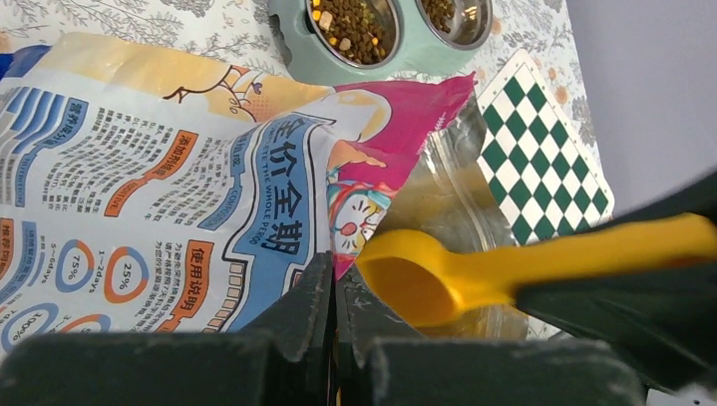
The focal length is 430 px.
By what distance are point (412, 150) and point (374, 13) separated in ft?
1.262

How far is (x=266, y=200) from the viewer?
171 mm

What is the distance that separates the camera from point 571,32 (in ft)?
2.499

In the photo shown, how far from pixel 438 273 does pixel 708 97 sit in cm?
68.1

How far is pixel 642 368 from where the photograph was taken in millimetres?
198

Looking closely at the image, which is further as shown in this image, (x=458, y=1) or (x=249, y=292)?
(x=458, y=1)

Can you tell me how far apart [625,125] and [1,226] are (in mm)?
857

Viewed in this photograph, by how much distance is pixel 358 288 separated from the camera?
0.107 m

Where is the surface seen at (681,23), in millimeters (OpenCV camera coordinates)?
(486, -270, 665)

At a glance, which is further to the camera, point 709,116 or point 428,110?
point 709,116

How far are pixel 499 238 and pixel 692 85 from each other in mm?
636

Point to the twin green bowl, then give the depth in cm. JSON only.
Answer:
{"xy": [353, 19], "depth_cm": 47.4}

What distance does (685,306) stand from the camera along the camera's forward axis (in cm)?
17.7

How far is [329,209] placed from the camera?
142 mm

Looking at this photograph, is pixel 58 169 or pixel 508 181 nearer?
pixel 58 169

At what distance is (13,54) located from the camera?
1.085 feet

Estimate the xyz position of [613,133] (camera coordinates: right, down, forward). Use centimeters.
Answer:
(45.0, -12.3, 77.3)

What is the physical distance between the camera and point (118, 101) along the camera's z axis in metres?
0.234
